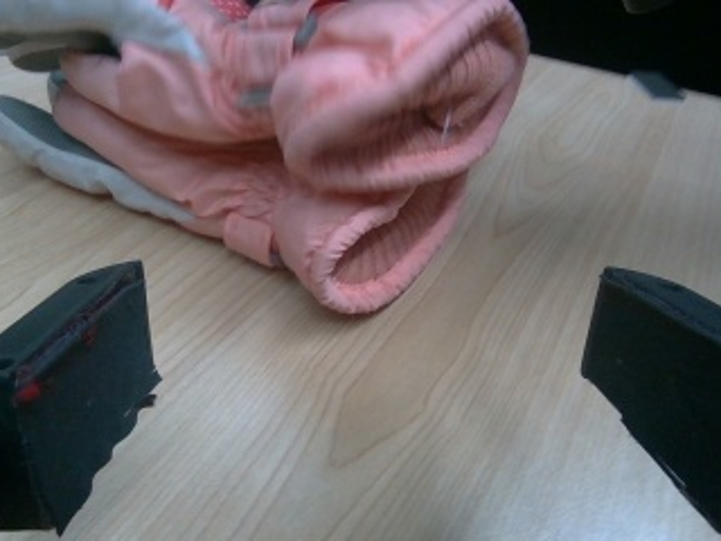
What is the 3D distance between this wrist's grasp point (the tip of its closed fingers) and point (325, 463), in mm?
50

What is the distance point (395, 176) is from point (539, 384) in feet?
0.264

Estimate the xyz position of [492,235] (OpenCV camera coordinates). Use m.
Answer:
(0.056, -0.015, 0.217)

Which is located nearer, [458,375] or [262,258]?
[458,375]

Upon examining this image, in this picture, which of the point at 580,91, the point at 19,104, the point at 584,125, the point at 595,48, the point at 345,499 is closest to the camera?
the point at 345,499

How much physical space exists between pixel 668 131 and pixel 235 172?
10.51 inches

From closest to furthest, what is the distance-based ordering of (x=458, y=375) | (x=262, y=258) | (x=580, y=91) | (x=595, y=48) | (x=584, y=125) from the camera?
(x=458, y=375) < (x=262, y=258) < (x=584, y=125) < (x=580, y=91) < (x=595, y=48)

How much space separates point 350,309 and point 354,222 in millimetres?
31

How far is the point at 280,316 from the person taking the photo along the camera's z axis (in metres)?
0.172

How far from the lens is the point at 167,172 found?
19.1 centimetres

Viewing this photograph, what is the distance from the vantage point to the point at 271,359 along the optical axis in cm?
15.8

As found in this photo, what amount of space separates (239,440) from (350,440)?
0.103ft

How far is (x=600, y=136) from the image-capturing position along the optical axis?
0.299 m

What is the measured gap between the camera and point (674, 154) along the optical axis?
287mm

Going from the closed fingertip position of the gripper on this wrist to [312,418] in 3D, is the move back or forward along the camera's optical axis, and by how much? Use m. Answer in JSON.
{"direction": "forward", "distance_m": 0.030}

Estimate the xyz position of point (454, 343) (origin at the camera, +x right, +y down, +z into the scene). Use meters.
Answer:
(0.031, 0.025, 0.170)

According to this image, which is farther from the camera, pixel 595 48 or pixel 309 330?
pixel 595 48

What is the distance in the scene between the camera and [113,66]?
180 mm

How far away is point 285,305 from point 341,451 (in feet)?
0.194

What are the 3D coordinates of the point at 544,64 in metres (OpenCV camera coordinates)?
(0.140, -0.158, 0.386)

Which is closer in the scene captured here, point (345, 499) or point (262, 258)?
point (345, 499)

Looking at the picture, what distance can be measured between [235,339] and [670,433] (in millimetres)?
123

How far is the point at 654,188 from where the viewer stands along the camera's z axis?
258mm

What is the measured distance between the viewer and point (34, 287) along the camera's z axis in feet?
0.561

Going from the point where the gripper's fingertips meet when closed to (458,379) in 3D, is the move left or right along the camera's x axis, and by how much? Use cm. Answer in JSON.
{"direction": "right", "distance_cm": 3.0}

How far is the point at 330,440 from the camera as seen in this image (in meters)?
0.139

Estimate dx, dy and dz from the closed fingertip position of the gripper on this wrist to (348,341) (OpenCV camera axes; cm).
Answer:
(-0.5, 1.7, 5.3)
